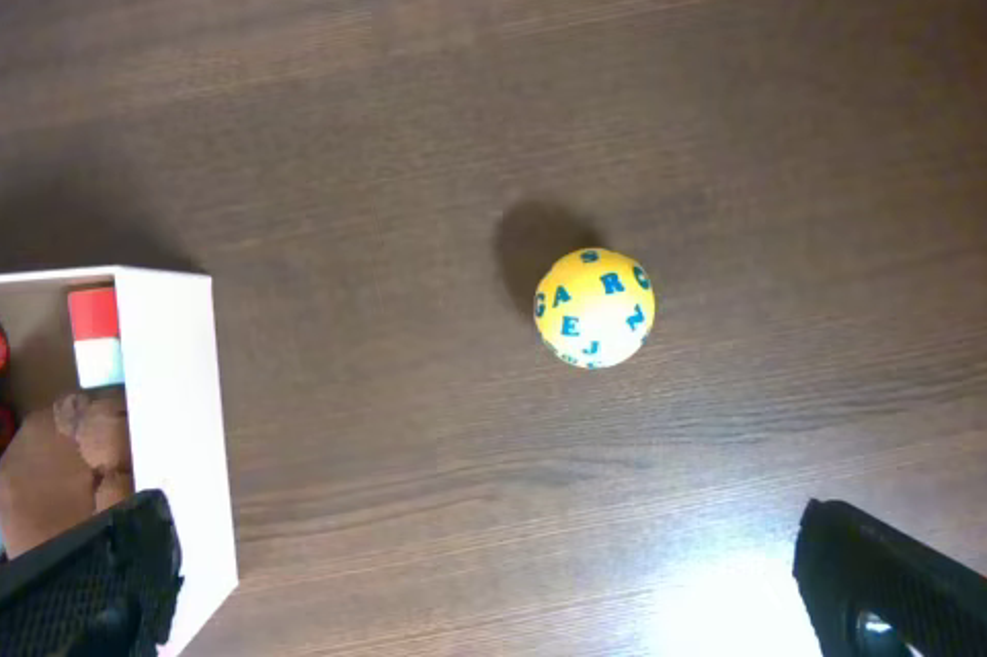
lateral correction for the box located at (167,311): Left.
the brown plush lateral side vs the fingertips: Left.
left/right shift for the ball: 2 inches to the right.
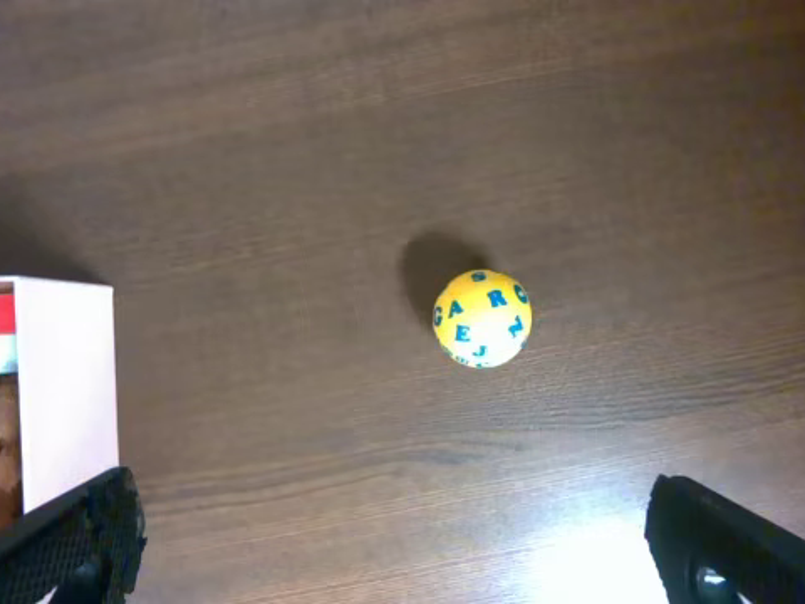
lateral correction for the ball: Right.
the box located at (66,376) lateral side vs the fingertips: Left.
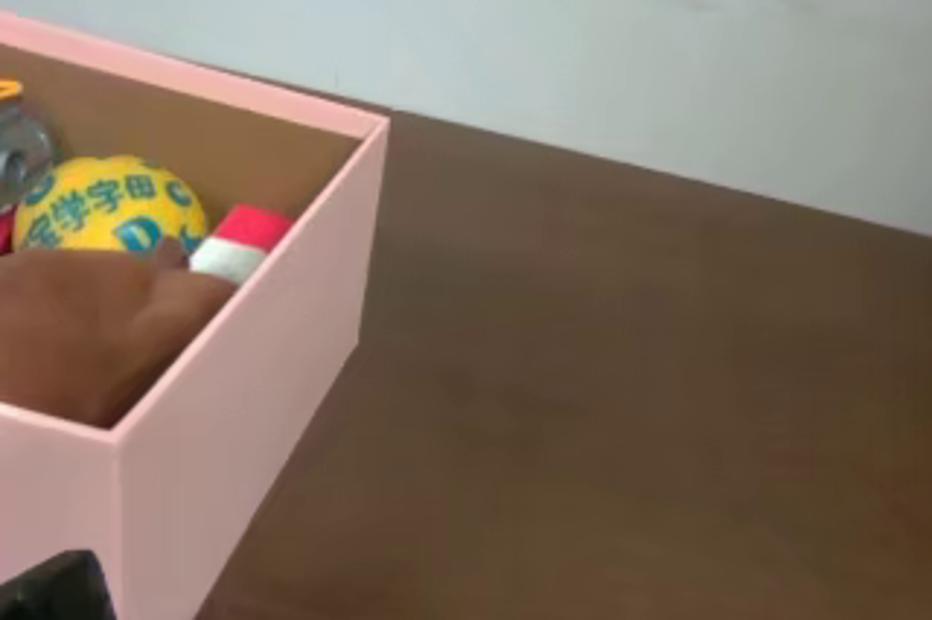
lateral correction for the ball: Left.
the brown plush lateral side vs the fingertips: Left.
